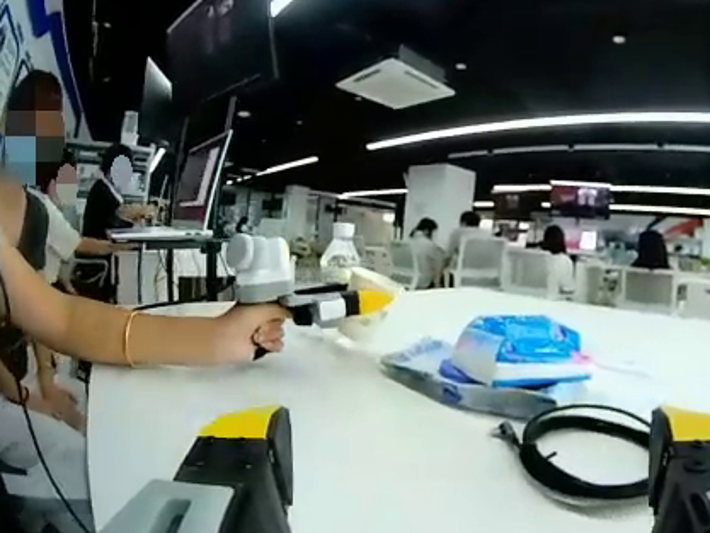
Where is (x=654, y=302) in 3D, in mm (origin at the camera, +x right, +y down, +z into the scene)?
(2084, 288, 1913)

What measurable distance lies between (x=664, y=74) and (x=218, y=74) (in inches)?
147.48

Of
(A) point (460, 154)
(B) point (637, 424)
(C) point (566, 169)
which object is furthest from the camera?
(A) point (460, 154)

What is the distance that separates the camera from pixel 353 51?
337.9 cm

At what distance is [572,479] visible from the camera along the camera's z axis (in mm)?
172

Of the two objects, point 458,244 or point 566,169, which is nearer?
point 458,244

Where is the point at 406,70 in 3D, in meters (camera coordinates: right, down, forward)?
(0.404, -1.959, 3.247)

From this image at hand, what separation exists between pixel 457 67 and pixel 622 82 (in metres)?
1.803

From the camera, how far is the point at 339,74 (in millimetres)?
3880

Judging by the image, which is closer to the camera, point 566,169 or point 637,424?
point 637,424

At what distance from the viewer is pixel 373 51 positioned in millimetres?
3309

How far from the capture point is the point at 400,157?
551.8 centimetres

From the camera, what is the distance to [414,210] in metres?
5.237

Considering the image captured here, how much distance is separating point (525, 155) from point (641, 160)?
184.4cm

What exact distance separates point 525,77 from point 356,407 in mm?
3986

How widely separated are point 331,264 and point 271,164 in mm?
5529

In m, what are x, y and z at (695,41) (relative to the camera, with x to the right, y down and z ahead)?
(2.582, -1.914, 1.506)

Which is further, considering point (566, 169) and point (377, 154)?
point (377, 154)

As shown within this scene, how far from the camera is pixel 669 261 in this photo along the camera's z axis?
1.960 metres

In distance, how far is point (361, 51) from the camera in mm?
3361

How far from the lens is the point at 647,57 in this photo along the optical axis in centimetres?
203.0

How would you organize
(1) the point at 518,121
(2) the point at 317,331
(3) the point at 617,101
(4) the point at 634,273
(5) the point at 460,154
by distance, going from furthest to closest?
1. (5) the point at 460,154
2. (1) the point at 518,121
3. (3) the point at 617,101
4. (4) the point at 634,273
5. (2) the point at 317,331

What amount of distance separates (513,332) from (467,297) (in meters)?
0.771
